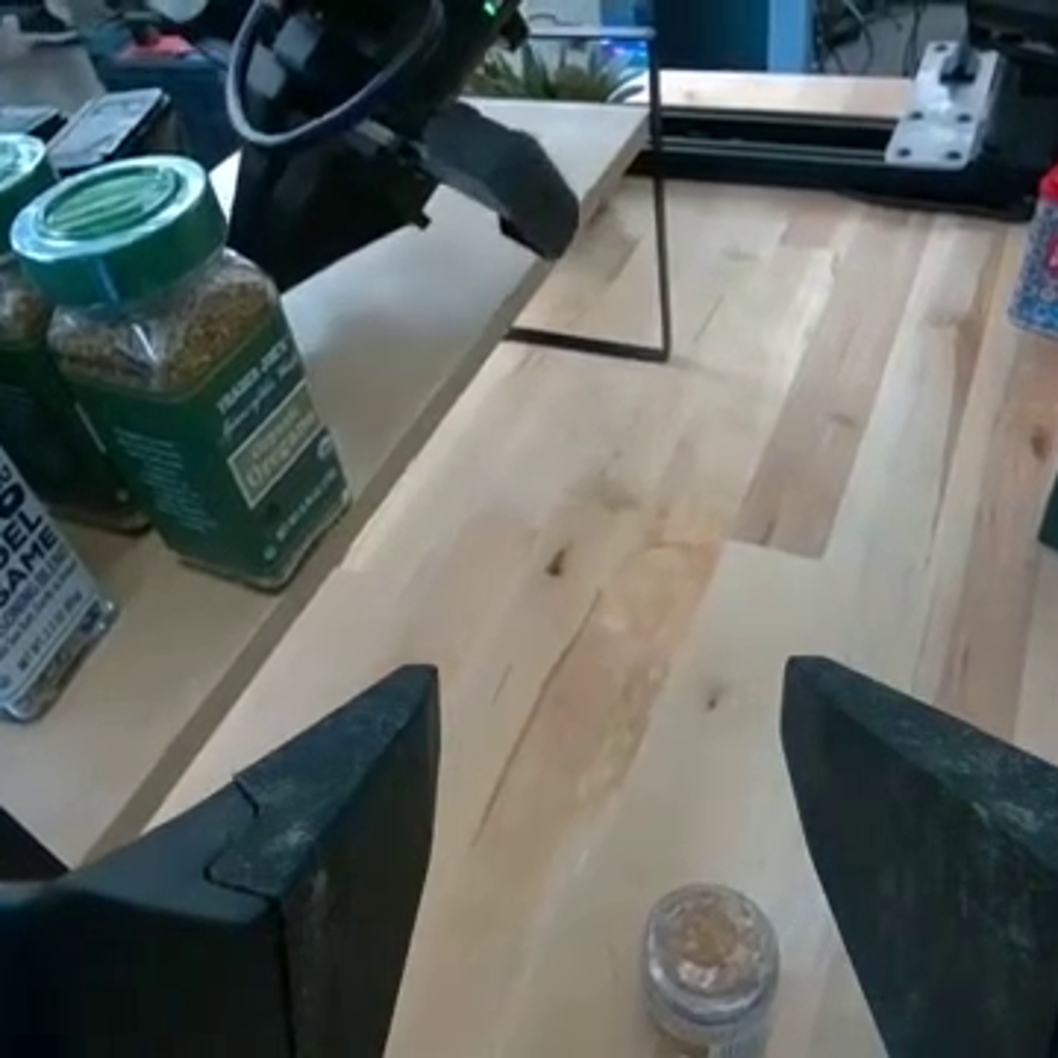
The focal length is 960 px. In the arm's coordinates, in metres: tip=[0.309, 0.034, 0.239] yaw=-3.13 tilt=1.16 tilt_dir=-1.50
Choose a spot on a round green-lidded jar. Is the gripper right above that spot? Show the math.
Round green-lidded jar: pixel (171, 336)
Where the gripper would land: below the image
Error right in the image: about -0.089 m
Error up in the image: about 0.116 m
Image right, in the arm's axes = (cos(yaw), sin(yaw)) = (cos(-3.13), sin(-3.13)) = (-1.000, -0.012)
Image up, in the arm's axes = (-sin(yaw), cos(yaw)) = (0.012, -1.000)
Move = error right * image right + error up * image up = -0.089 * (-1.000, -0.012) + 0.116 * (0.012, -1.000) = (0.090, -0.115) m
New position = tip + move = (0.309, 0.034) + (0.090, -0.115) = (0.399, -0.081) m
Distance to move = sqrt(0.090^2 + (-0.115)^2) = 0.146 m
Lined up (within 0.02 m)? 0.146 >= 0.02, so no
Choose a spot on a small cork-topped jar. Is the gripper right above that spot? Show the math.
Small cork-topped jar: pixel (706, 965)
Where the gripper would land: below the image
Error right in the image: about 0.019 m
Error up in the image: about 0.044 m
Image right, in the arm's axes = (cos(yaw), sin(yaw)) = (cos(-3.13), sin(-3.13)) = (-1.000, -0.012)
Image up, in the arm's axes = (-sin(yaw), cos(yaw)) = (0.012, -1.000)
Move = error right * image right + error up * image up = 0.019 * (-1.000, -0.012) + 0.044 * (0.012, -1.000) = (-0.018, -0.044) m
New position = tip + move = (0.309, 0.034) + (-0.018, -0.044) = (0.291, -0.010) m
Distance to move = sqrt((-0.018)^2 + (-0.044)^2) = 0.048 m
Lined up (within 0.02 m)? 0.048 >= 0.02, so no
